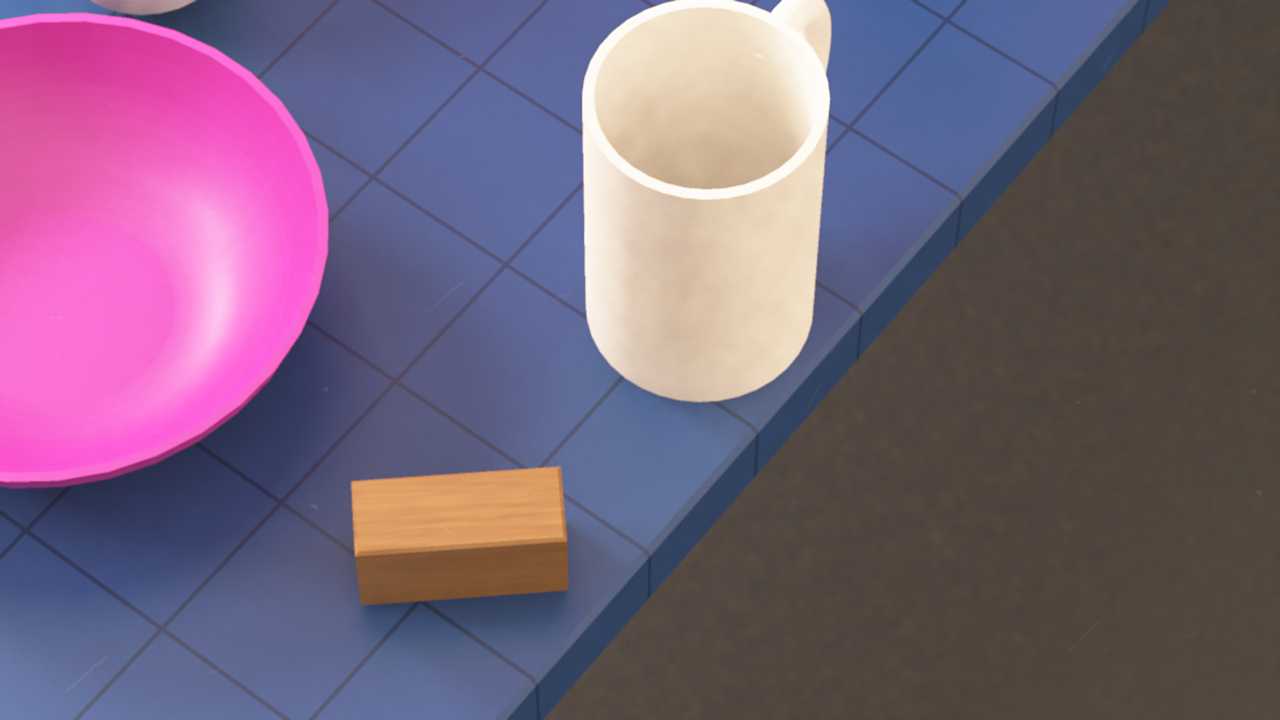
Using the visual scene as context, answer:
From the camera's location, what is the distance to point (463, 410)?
1.15 metres

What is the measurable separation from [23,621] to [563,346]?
7.20 inches

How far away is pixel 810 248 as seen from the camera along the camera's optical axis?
111.3 cm

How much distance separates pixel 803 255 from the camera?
3.637 ft

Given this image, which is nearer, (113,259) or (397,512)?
(397,512)

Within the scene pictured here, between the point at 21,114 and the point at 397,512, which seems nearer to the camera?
the point at 397,512

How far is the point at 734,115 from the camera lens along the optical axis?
3.718 feet

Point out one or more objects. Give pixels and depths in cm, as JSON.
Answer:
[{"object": "mug", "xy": [695, 253], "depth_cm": 107.9}]

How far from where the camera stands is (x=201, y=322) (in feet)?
3.79

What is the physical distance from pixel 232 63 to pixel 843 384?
2.489 ft

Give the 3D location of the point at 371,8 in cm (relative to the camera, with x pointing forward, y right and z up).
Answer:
(122.6, -8.7, 11.3)

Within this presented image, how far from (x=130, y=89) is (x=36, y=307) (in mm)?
75

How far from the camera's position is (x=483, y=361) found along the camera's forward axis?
1.16 m

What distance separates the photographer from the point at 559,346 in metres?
1.16

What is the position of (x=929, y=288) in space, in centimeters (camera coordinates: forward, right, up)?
(190.6, 14.5, 3.6)

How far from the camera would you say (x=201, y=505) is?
112.8cm

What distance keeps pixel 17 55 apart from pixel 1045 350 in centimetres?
82.0
